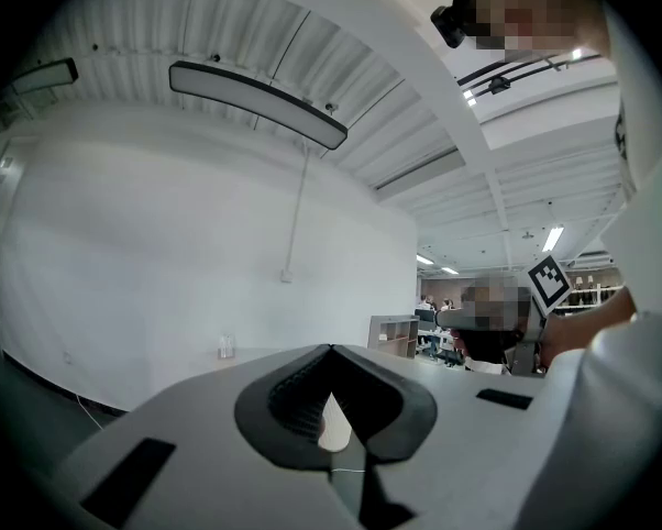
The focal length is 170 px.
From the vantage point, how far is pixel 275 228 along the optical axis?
1.296 m

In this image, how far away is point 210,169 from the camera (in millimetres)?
1026

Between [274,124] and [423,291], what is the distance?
5.492 m

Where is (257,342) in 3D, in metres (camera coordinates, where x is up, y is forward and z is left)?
(-0.588, 1.136, 0.554)

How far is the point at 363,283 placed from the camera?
1759mm

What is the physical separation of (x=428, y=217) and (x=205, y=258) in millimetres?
2936

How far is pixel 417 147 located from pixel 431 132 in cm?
21.1

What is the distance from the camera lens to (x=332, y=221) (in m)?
1.610

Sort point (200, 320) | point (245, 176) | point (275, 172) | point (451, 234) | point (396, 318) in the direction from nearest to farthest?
point (200, 320)
point (245, 176)
point (275, 172)
point (396, 318)
point (451, 234)

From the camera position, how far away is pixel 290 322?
129.6 cm

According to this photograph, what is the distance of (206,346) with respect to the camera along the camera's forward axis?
0.937 metres

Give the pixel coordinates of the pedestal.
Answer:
[335,422]

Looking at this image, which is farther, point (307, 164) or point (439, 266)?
point (439, 266)

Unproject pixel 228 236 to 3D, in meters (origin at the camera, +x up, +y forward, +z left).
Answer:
(0.204, 1.097, 0.753)

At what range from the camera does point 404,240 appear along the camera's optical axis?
2.285 meters

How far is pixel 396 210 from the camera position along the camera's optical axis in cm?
226.0

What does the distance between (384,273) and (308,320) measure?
1096 mm

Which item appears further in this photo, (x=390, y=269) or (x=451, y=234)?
(x=451, y=234)
